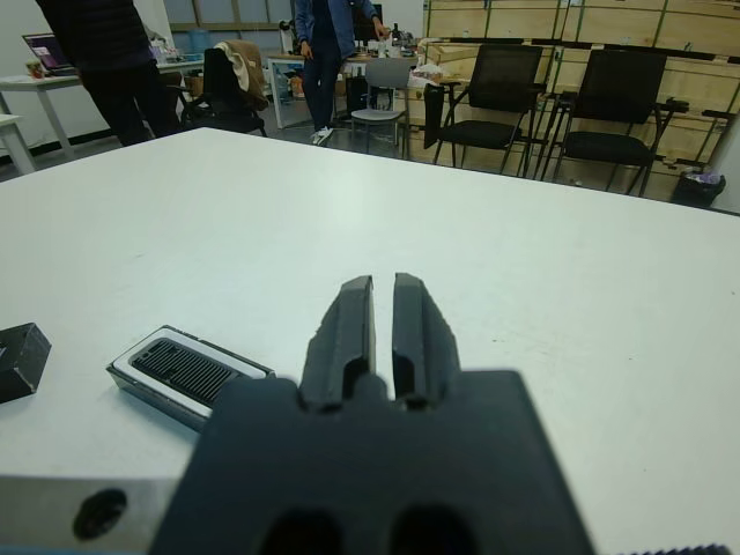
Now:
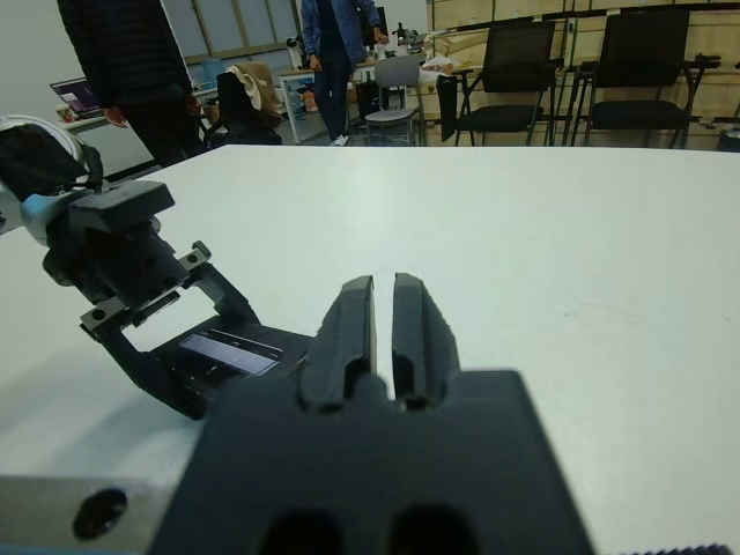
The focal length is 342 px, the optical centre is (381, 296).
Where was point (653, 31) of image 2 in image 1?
[632, 71]
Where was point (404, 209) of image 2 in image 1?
[382, 222]
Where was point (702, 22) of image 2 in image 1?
[677, 68]
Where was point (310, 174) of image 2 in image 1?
[293, 171]
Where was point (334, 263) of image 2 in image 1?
[311, 268]
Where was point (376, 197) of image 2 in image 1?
[357, 205]
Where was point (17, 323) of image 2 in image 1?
out of view
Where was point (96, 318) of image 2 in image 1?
moved
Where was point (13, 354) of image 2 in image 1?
out of view
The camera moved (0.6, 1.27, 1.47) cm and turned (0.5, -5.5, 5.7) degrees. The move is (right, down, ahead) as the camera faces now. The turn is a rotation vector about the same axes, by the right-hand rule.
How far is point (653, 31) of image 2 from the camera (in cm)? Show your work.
Match in image 1: (632, 71)
Lens distortion: too large to triangulate
Depth by eye ≈ 177.9 cm
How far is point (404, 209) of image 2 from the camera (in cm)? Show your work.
Match in image 1: (382, 222)
Lens distortion: small
With the camera's turn undone = (382, 222) rotated by (-0.5, 5.5, -5.7) degrees = (408, 223)
Shift in y = 223 − 209 = 14 px
Pixels from centre = 223 − 296 = -73 px
Depth = (focal length × move down − pixels from centre × move ahead) / shift = (342 × 1.27 − (-73) × 1.47) / 14 = (434.34 − (-107.31)) / 14 = 541.65 / 14 = 38.7 cm
